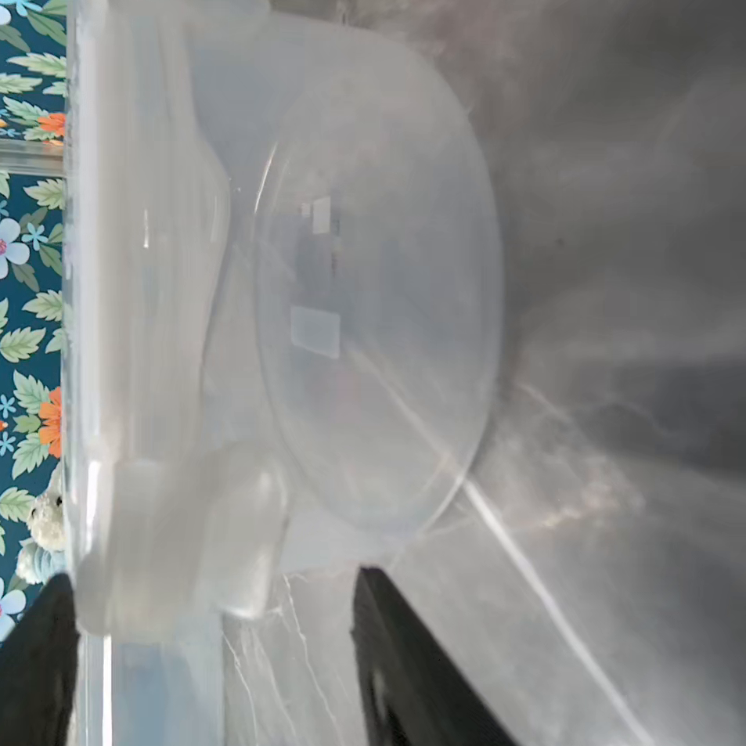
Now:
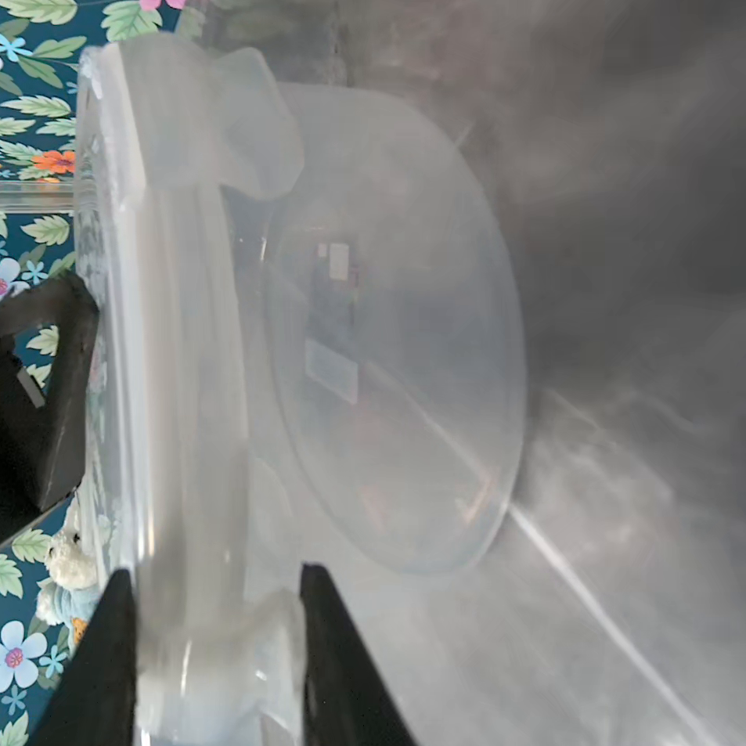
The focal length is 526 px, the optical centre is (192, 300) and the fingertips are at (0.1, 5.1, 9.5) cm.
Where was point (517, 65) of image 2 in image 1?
[526, 41]
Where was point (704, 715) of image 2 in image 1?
[656, 732]
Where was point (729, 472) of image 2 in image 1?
[705, 485]
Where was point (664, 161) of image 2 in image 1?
[665, 152]
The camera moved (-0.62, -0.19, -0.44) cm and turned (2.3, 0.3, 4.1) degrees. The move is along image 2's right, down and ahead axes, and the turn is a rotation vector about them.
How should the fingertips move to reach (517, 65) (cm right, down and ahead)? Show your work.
In image 1: (526, 41)
Lens distortion: small
With the camera's turn undone = (526, 41) rotated by (-2.3, -0.3, -4.1) degrees = (498, 45)
Parallax in y = 45 - 65 = -20 px
Pixels from centre = 45 - 300 = -255 px
Depth = (focal length · move down - pixels from centre · move ahead) / parallax = (526 · (-0.19) - (-255) · (-0.44)) / (-20) = (-99.94 - 112.2) / (-20) = -212.14 / (-20) = 10.6 cm
Right of the camera ≈ 6.5 cm
Down from the camera ≈ -4.4 cm
From the fingertips = (right, down, depth) - fingertips = (6.5, -4.4, 10.6) - (0.1, 5.1, 9.5) = (6.4, -9.5, 1.1) cm
Would closing now pinch that exact spot? no
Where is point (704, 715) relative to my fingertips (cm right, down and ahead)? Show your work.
In image 1: (656, 732)
Lens distortion: small, but non-square pixels can throw off triangulation
Depth by eye ≈ 8.4 cm
Right of the camera ≈ 8.2 cm
Down from the camera ≈ 6.2 cm
From the fingertips = (right, down, depth) - fingertips = (8.2, 6.2, 8.4) - (0.1, 5.1, 9.5) = (8.1, 1.1, -1.1) cm
Would closing now pinch that exact spot? no
